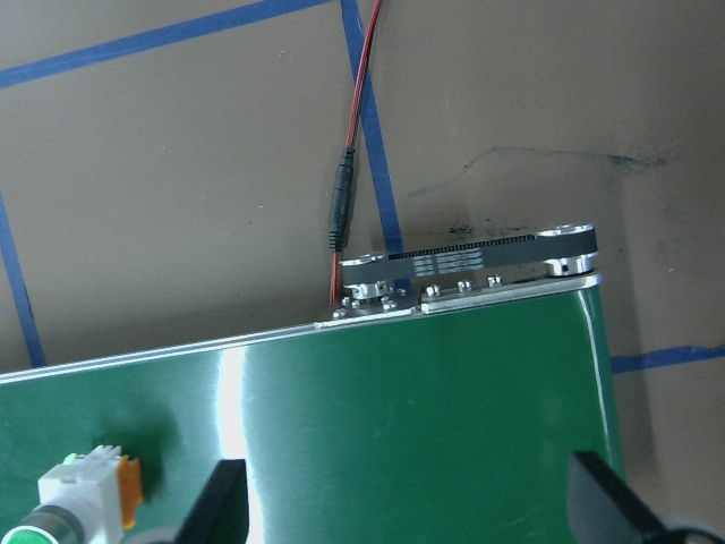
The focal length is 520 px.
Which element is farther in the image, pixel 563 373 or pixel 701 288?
pixel 701 288

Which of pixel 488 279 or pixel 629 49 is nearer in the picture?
pixel 488 279

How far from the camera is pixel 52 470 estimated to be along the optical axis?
259 millimetres

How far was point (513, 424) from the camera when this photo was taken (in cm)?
24.2

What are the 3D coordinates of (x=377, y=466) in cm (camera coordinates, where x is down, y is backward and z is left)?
(9.4, -25.3, -0.5)

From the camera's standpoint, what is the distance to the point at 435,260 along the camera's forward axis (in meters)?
0.248

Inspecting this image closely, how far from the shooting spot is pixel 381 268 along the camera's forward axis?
25.9 cm

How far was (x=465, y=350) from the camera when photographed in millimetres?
240

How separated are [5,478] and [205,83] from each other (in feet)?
0.794

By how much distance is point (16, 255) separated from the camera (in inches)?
13.06

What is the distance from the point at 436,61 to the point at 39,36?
23.8 cm

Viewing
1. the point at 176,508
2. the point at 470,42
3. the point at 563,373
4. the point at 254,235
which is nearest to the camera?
the point at 563,373

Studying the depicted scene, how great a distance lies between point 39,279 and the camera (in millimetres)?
332

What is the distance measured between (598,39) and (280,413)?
0.257 m

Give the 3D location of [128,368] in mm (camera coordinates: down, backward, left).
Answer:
(49, -261, 119)

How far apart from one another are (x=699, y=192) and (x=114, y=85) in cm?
34.0

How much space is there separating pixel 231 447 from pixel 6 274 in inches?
7.83

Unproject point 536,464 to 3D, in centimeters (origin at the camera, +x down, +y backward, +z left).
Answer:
(9.0, -24.3, -7.9)

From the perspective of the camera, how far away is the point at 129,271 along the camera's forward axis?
1.067ft

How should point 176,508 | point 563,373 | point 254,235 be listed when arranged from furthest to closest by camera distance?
point 254,235 > point 176,508 > point 563,373

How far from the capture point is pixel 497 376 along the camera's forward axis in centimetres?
24.0

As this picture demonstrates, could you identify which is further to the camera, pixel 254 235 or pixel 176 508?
pixel 254 235

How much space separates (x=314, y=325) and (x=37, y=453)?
16.3cm
